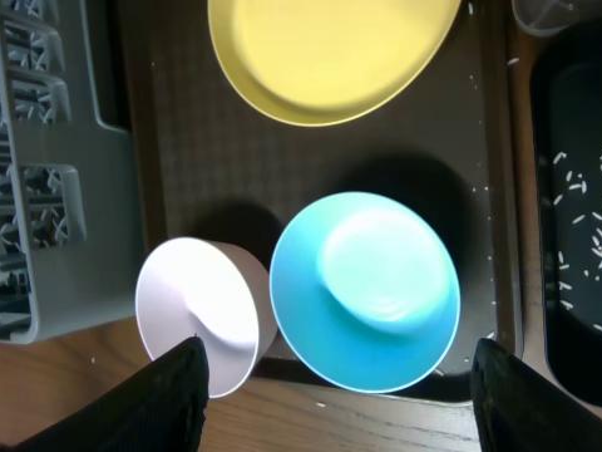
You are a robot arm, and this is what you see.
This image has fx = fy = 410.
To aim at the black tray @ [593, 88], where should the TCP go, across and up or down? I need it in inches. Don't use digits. Right six inches, up two inches.
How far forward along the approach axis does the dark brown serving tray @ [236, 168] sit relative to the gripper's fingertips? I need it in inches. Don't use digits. Ten inches.
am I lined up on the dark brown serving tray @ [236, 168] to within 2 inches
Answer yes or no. No.
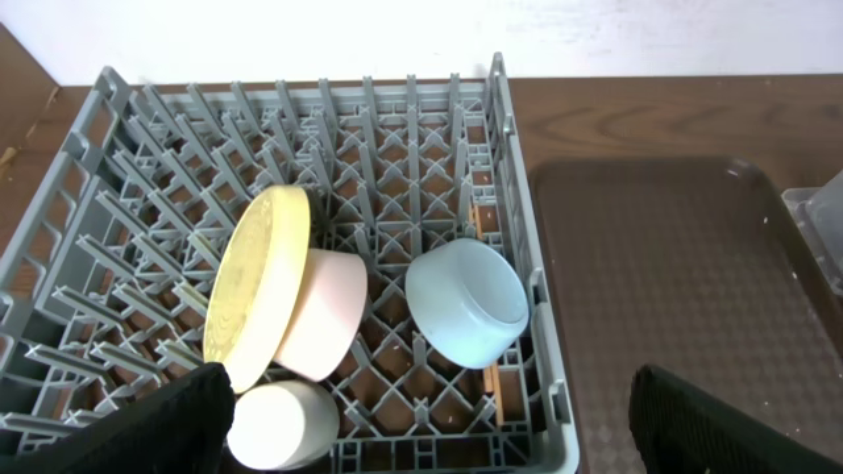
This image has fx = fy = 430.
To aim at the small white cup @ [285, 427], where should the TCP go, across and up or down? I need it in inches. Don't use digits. Left four inches, down seven inches.
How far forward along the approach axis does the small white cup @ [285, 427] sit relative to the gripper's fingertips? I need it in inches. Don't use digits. Six inches.
